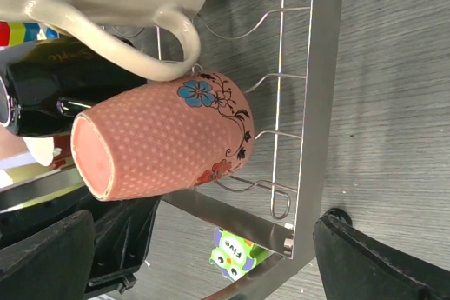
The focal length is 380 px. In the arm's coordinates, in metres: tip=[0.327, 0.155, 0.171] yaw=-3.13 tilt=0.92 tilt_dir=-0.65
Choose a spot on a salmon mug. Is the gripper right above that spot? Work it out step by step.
Salmon mug: at (162, 139)
Where the gripper would land: (376, 143)
Gap right in the picture ≈ -0.078 m
Gap up in the picture ≈ 0.010 m
Picture right, in the arm's axes = (cos(yaw), sin(yaw)) = (cos(-3.13), sin(-3.13)) = (-1.000, -0.012)
Picture up, in the arm's axes = (-sin(yaw), cos(yaw)) = (0.012, -1.000)
Move = gap right × picture right + gap up × picture up = -0.078 × (-1.000, -0.012) + 0.010 × (0.012, -1.000) = (0.078, -0.009) m
Goal = tip + move = (0.327, 0.155) + (0.078, -0.009) = (0.405, 0.146) m
Distance to move = √(0.078² + (-0.009)²) = 0.079 m
Lined up (within 0.02 m)? 0.079 ≥ 0.02, so no
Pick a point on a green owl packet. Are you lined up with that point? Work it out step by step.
Green owl packet: at (237, 255)
Where the gripper would land: (376, 143)
Gap right in the picture ≈ -0.111 m
Gap up in the picture ≈ -0.133 m
Picture right, in the arm's axes = (cos(yaw), sin(yaw)) = (cos(-3.13), sin(-3.13)) = (-1.000, -0.012)
Picture up, in the arm's axes = (-sin(yaw), cos(yaw)) = (0.012, -1.000)
Move = gap right × picture right + gap up × picture up = -0.111 × (-1.000, -0.012) + (-0.133) × (0.012, -1.000) = (0.109, 0.134) m
Goal = tip + move = (0.327, 0.155) + (0.109, 0.134) = (0.436, 0.289) m
Distance to move = √(0.109² + 0.134²) = 0.173 m
Lined up (within 0.02 m)? 0.173 ≥ 0.02, so no
